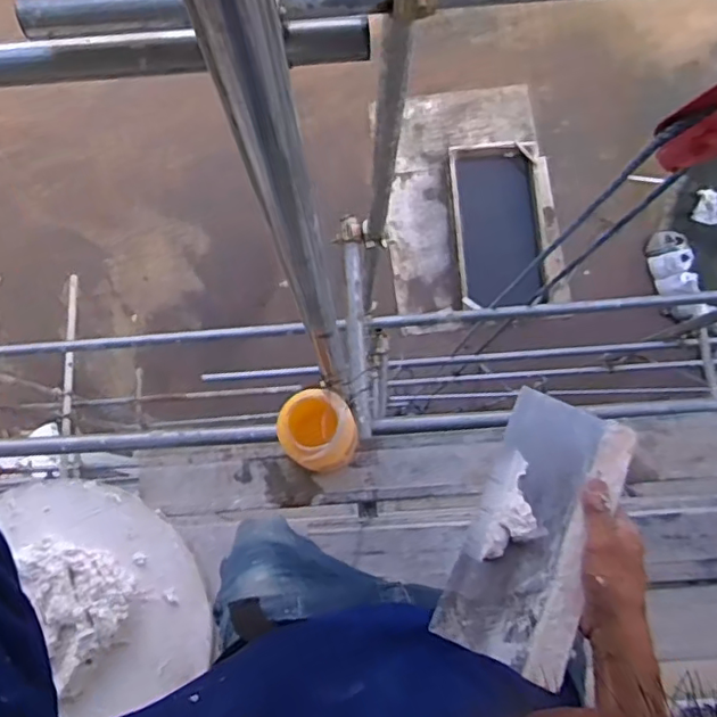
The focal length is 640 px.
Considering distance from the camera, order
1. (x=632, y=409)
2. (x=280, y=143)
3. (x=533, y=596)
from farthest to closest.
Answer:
(x=632, y=409) → (x=533, y=596) → (x=280, y=143)

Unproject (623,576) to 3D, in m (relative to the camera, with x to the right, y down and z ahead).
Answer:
(0.224, 0.185, 0.546)

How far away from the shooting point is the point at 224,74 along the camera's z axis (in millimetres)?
368

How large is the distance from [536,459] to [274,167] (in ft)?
1.19

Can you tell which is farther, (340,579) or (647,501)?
(647,501)

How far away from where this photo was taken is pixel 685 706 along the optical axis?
1.49 metres

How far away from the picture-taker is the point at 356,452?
1560 mm

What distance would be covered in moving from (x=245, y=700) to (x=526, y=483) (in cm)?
34.0

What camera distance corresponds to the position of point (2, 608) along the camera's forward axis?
305 mm

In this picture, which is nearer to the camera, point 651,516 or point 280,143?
point 280,143

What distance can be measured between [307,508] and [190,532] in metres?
0.27

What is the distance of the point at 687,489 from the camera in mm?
1511

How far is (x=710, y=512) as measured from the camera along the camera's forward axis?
1.49 m

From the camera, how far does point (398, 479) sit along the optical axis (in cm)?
153.3

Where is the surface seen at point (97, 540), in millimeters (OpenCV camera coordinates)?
(-580, 403, 1433)

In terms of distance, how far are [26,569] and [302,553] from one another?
0.86 metres

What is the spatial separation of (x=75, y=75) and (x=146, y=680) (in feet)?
3.96

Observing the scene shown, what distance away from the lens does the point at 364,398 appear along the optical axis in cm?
162.5

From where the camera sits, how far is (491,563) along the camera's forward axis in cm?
59.2

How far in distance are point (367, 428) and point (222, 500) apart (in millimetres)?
388

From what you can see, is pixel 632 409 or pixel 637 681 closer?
pixel 637 681

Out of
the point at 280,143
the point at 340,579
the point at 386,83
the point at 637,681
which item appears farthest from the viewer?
the point at 386,83

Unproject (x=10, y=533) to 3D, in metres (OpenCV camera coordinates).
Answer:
(-0.764, 0.384, 1.416)
